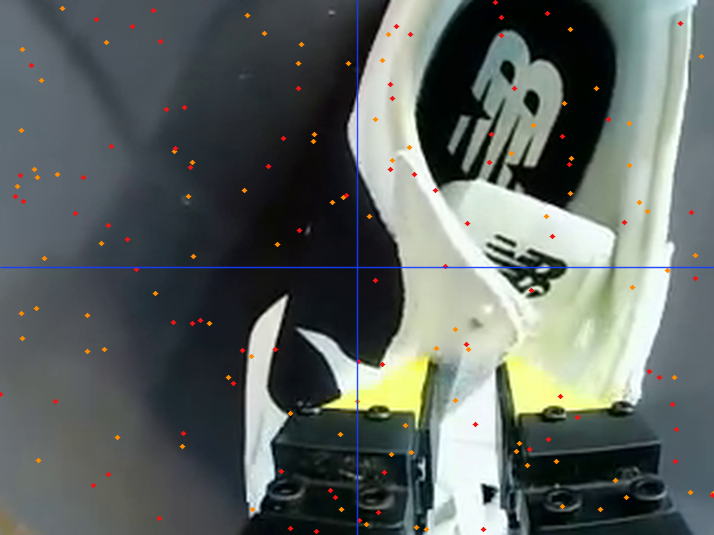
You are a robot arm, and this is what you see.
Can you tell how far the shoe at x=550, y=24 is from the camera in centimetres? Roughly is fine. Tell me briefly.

Close to 13 centimeters.

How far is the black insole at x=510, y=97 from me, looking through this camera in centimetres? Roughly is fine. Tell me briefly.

Approximately 14 centimeters.

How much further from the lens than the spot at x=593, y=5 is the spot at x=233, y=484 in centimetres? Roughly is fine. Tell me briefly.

Just about 10 centimeters.

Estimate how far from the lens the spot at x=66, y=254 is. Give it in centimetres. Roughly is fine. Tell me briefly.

Roughly 21 centimeters.

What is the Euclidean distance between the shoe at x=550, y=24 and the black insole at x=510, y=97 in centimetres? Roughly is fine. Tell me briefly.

Around 3 centimeters, point to point.

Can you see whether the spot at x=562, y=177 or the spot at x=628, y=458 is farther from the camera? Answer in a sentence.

That would be the spot at x=562, y=177.

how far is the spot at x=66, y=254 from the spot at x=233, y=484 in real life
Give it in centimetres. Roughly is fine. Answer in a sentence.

I get 13 centimeters.

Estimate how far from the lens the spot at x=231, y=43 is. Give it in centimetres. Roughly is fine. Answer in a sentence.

It's roughly 19 centimeters from the lens.

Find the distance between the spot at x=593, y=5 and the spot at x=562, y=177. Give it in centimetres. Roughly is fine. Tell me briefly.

About 6 centimeters.

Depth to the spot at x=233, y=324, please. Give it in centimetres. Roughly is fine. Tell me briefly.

21 centimeters.

